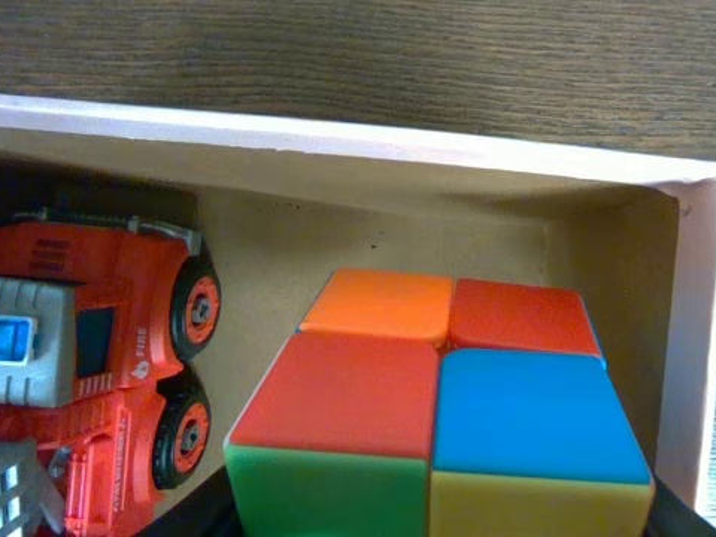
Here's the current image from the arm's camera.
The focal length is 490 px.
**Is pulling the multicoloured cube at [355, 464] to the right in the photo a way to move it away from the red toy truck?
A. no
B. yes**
B

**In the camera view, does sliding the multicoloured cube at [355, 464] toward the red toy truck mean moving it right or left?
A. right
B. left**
B

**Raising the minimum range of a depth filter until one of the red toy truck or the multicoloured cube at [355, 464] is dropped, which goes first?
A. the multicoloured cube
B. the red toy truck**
A

